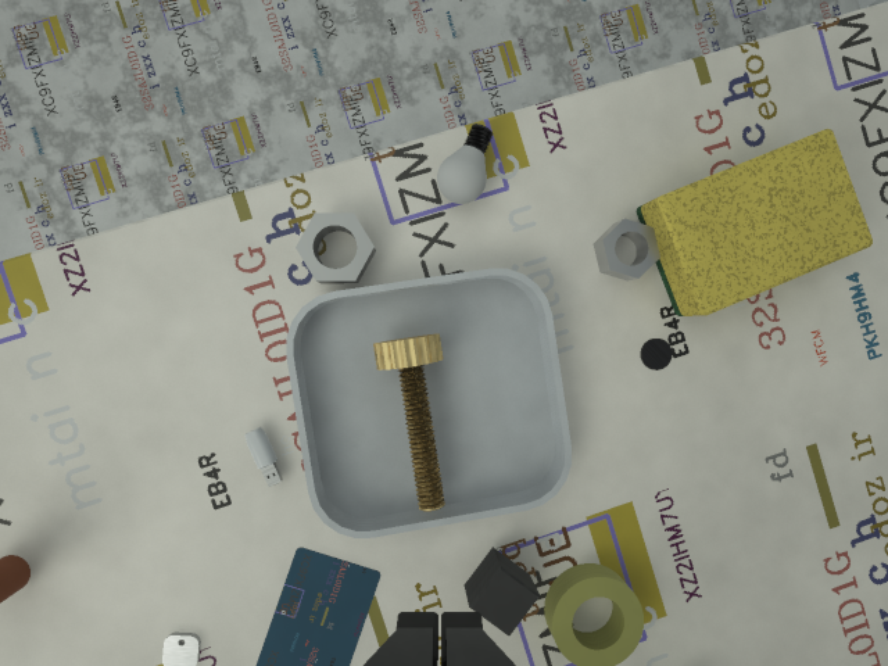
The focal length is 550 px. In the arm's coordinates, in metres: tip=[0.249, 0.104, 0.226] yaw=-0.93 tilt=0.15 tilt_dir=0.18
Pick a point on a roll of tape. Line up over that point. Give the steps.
Roll of tape: pixel (604, 638)
Going straight down, the gripper lands at: (418, 447)
Gap right in the image ≈ 0.115 m
Gap up in the image ≈ -0.123 m
Image right, in the arm's axes = (cos(yaw), sin(yaw)) = (cos(-0.93), sin(-0.93)) = (0.598, -0.802)
Image up, in the arm's axes = (-sin(yaw), cos(yaw)) = (0.802, 0.598)
Move = gap right · image right + gap up · image up = 0.115 · (0.598, -0.802) + (-0.123) · (0.802, 0.598) = (-0.030, -0.166) m
Target = tip + move = (0.249, 0.104) + (-0.030, -0.166) = (0.219, -0.062) m
Length of the move = √((-0.030)² + (-0.166)²) = 0.169 m
Already lined up (within 0.02 m)? 0.169 ≥ 0.02, so no
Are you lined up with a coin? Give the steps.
Coin: pixel (656, 354)
Going straight down, the gripper lands at: (418, 447)
Gap right in the image ≈ 0.150 m
Gap up in the image ≈ 0.051 m
Image right, in the arm's axes = (cos(yaw), sin(yaw)) = (cos(-0.93), sin(-0.93)) = (0.598, -0.802)
Image up, in the arm's axes = (-sin(yaw), cos(yaw)) = (0.802, 0.598)
Move = gap right · image right + gap up · image up = 0.150 · (0.598, -0.802) + 0.051 · (0.802, 0.598) = (0.131, -0.090) m
Target = tip + move = (0.249, 0.104) + (0.131, -0.090) = (0.380, 0.014) m
Length of the move = √(0.131² + (-0.090)²) = 0.159 m
Lined up (within 0.02 m)? 0.159 ≥ 0.02, so no
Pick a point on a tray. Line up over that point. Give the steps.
Tray: pixel (469, 398)
Going straight down, the gripper lands at: (418, 447)
Gap right in the image ≈ 0.032 m
Gap up in the image ≈ 0.024 m
Image right, in the arm's axes = (cos(yaw), sin(yaw)) = (cos(-0.93), sin(-0.93)) = (0.598, -0.802)
Image up, in the arm's axes = (-sin(yaw), cos(yaw)) = (0.802, 0.598)
Move = gap right · image right + gap up · image up = 0.032 · (0.598, -0.802) + 0.024 · (0.802, 0.598) = (0.038, -0.011) m
Target = tip + move = (0.249, 0.104) + (0.038, -0.011) = (0.287, 0.093) m
Length of the move = √(0.038² + (-0.011)²) = 0.040 m
Already lined up (within 0.02 m)? 0.040 ≥ 0.02, so no
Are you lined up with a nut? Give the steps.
Nut: pixel (326, 228)
Going straight down, the gripper lands at: (418, 447)
Gap right in the image ≈ -0.053 m
Gap up in the image ≈ 0.124 m
Image right, in the arm's axes = (cos(yaw), sin(yaw)) = (cos(-0.93), sin(-0.93)) = (0.598, -0.802)
Image up, in the arm's axes = (-sin(yaw), cos(yaw)) = (0.802, 0.598)
Move = gap right · image right + gap up · image up = -0.053 · (0.598, -0.802) + 0.124 · (0.802, 0.598) = (0.068, 0.117) m
Target = tip + move = (0.249, 0.104) + (0.068, 0.117) = (0.317, 0.221) m
Length of the move = √(0.068² + 0.117²) = 0.135 m
Lined up (within 0.02 m)? 0.135 ≥ 0.02, so no
